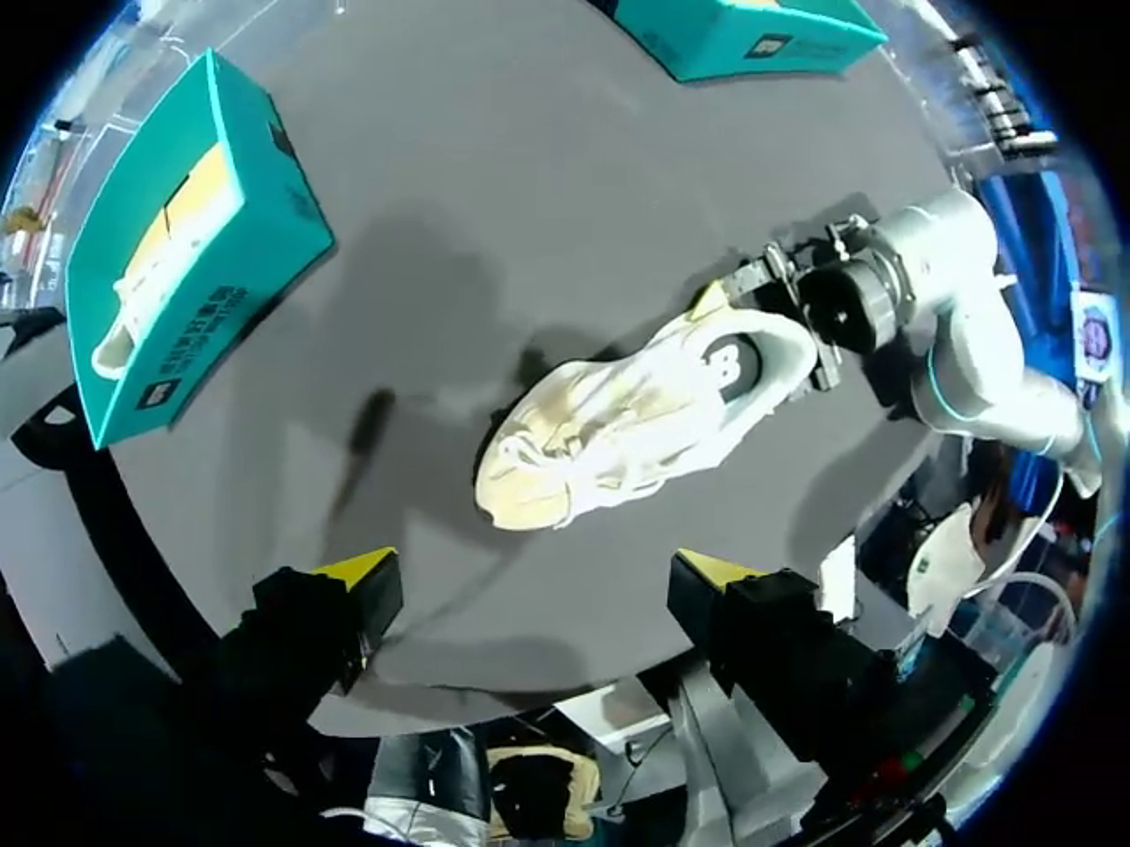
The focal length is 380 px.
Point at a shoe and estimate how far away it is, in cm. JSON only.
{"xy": [602, 431], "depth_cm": 25.1}
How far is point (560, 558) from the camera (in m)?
0.364
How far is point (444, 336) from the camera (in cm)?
31.1
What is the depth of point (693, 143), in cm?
27.9
